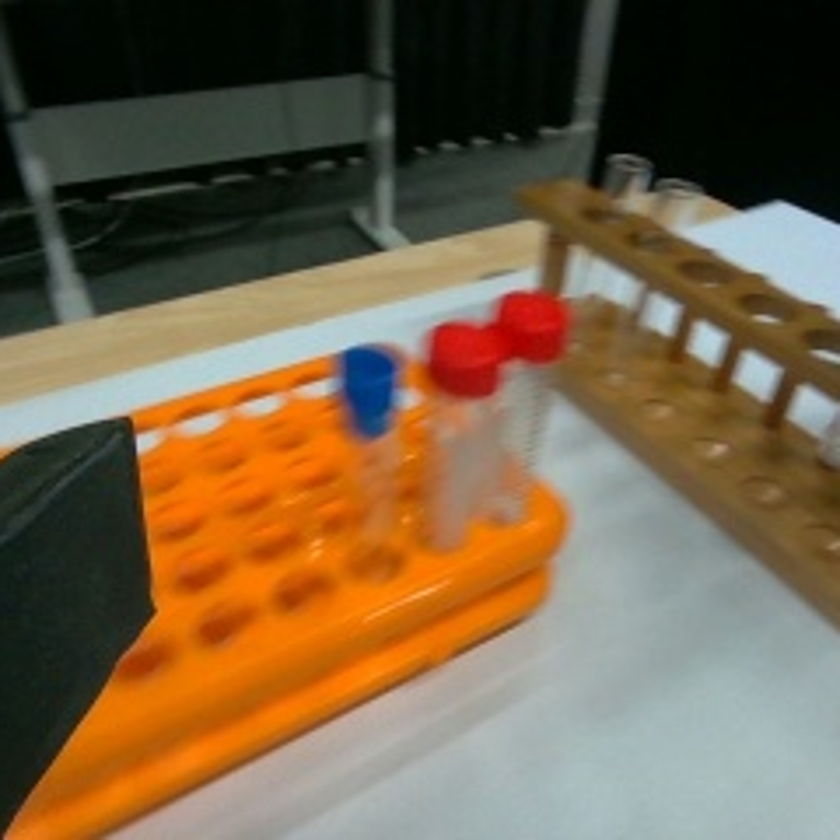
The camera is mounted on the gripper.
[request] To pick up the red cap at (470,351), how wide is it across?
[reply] Probably around 1.6 centimetres.
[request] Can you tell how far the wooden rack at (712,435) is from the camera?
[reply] Around 33.0 centimetres.
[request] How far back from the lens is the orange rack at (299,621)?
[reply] It's about 20.5 centimetres away.
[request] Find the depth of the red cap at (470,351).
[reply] Depth: 18.3 centimetres.
